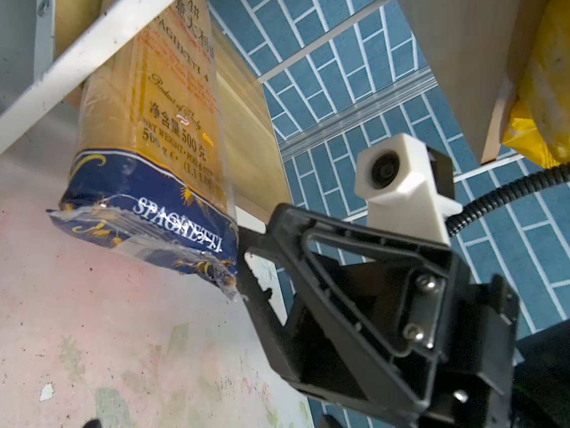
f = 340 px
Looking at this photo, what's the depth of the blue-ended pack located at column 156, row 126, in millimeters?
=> 125 mm
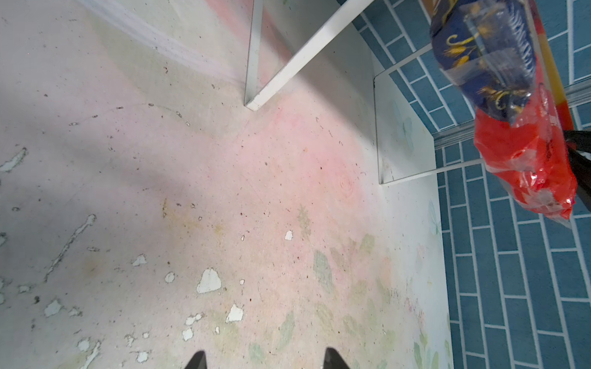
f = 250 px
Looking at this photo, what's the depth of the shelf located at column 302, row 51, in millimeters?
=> 203 mm
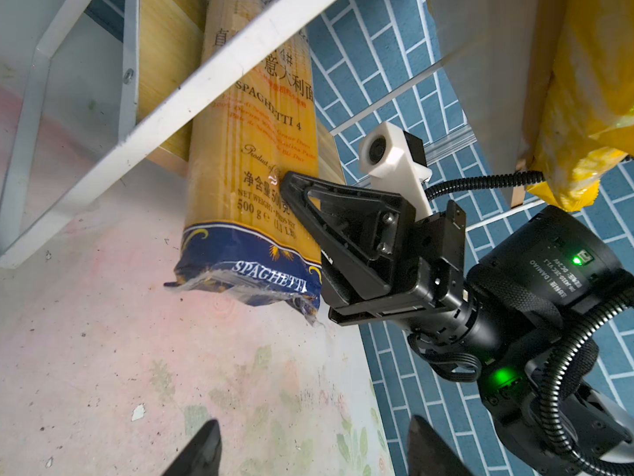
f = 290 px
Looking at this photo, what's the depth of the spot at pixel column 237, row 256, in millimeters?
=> 121 mm
